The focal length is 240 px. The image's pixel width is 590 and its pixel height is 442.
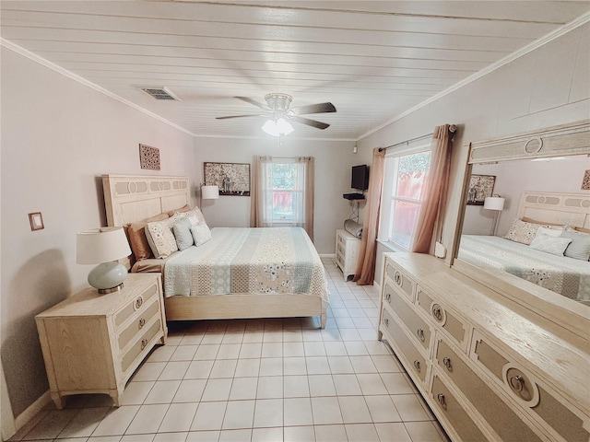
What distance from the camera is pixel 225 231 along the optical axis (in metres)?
3.76

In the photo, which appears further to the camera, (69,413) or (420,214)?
(420,214)

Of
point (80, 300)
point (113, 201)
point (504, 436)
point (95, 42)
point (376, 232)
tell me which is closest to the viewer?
point (504, 436)

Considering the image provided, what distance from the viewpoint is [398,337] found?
1.99 m

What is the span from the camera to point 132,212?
2.48 meters

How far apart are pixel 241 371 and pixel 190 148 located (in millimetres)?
3664

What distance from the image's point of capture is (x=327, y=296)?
245 centimetres

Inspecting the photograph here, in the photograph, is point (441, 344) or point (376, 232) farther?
point (376, 232)

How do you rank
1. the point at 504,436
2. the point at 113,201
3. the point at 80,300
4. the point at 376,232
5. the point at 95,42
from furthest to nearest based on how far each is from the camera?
the point at 376,232 > the point at 113,201 > the point at 80,300 > the point at 95,42 > the point at 504,436

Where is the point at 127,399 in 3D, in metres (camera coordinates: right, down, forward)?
(-1.21, 1.29, 1.70)

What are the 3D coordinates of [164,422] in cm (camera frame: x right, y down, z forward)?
(-85, 131, 154)

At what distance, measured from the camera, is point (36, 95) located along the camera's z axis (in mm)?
1577

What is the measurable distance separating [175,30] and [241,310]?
227 centimetres

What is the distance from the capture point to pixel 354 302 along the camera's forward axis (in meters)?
3.09

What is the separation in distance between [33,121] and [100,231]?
2.68ft

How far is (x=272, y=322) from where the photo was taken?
263 cm

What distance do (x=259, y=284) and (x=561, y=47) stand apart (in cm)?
261

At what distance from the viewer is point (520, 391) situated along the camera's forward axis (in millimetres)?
978

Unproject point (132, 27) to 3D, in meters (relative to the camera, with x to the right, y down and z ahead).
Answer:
(-0.85, -1.01, 1.23)

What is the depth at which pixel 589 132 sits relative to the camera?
3.53 ft

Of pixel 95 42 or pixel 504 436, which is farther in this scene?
pixel 95 42

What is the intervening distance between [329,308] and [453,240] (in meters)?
1.64

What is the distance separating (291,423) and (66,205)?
88.9 inches
